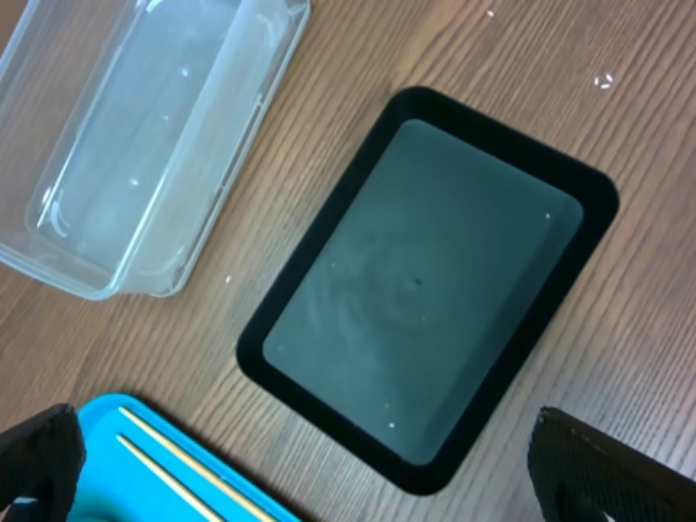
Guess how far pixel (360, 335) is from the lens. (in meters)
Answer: 0.394 meters
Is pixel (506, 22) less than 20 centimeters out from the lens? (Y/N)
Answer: N
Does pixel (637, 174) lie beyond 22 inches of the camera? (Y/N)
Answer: N
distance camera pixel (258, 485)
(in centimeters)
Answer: 38.9 centimeters
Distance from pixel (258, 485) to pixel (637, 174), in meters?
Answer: 0.395 meters
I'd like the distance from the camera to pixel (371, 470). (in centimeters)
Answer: 38.0 centimeters
